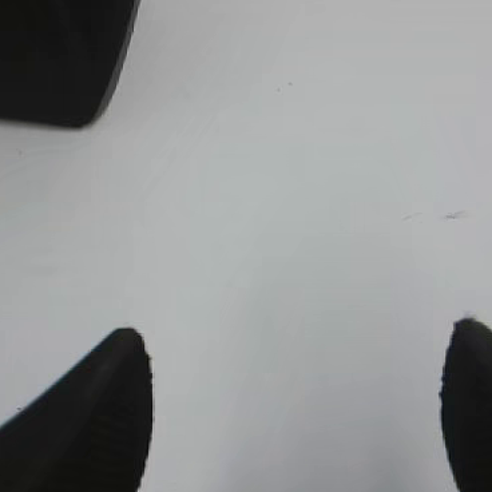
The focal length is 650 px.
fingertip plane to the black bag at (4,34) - 29.6cm.
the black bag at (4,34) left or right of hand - Left.
